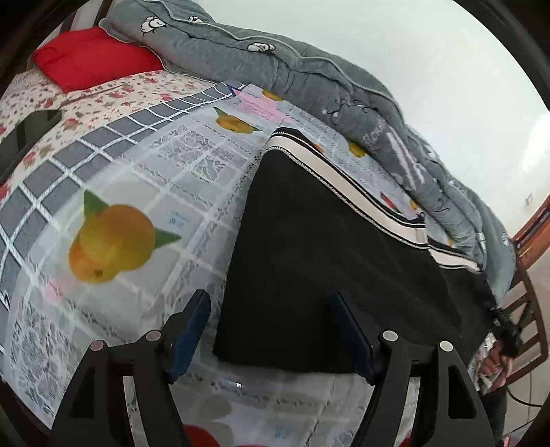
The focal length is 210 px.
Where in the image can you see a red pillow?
(93,58)

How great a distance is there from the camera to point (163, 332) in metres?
0.073

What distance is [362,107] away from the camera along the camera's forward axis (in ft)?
1.460

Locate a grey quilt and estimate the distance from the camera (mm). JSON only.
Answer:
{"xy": [309, 69], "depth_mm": 412}

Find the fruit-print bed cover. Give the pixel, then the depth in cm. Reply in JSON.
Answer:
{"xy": [138, 193], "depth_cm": 13.6}

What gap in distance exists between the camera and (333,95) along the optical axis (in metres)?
0.435

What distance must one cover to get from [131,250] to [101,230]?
1.09 inches

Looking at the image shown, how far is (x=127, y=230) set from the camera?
0.116 meters

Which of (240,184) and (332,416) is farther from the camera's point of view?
(240,184)

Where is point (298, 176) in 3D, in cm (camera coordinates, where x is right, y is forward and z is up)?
(2.6, 20.2, 6.2)

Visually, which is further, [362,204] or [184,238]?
[362,204]

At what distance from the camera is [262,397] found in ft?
0.329

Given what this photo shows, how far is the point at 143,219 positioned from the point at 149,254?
28 millimetres

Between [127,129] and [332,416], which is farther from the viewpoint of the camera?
[127,129]

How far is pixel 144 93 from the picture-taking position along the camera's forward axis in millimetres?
244

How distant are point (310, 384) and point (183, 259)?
0.118 m

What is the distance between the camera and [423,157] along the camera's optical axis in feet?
1.519

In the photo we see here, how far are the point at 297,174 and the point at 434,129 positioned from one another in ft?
2.780

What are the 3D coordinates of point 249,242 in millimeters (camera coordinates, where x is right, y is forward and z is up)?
(-15, 142, -2)

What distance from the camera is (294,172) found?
20.2 centimetres
